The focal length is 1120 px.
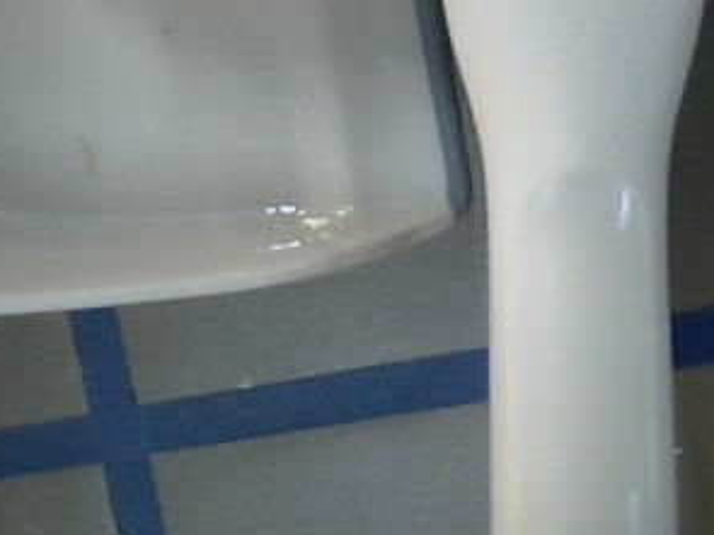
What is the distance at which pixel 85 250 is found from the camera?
213mm

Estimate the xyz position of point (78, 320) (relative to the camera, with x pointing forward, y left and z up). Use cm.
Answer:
(22.1, 5.2, -1.0)

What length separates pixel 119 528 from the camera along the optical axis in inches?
8.81

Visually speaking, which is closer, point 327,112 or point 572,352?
point 572,352

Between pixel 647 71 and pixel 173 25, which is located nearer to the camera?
pixel 647 71

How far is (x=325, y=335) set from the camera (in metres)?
0.209

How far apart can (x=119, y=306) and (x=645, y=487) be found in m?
0.117

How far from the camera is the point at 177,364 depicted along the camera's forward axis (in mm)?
217

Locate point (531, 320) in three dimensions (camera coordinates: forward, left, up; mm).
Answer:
(139, -22, -7)

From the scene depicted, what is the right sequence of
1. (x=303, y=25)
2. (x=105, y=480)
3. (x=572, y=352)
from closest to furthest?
(x=572, y=352) < (x=303, y=25) < (x=105, y=480)

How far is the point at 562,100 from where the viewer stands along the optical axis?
139mm

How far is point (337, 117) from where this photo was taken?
20.2cm

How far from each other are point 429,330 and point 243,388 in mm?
38

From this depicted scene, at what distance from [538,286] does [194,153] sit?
9.0 centimetres

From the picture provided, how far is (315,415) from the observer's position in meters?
0.211

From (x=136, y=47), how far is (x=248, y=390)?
66 mm

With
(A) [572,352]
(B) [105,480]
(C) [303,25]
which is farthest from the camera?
(B) [105,480]

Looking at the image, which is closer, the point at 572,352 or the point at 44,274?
the point at 572,352

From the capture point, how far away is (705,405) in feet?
0.632

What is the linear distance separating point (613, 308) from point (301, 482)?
9.5 cm

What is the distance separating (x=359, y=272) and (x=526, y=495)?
76 mm

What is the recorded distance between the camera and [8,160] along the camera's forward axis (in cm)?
21.9

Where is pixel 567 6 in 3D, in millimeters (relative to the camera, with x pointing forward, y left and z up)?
(138, -26, 33)
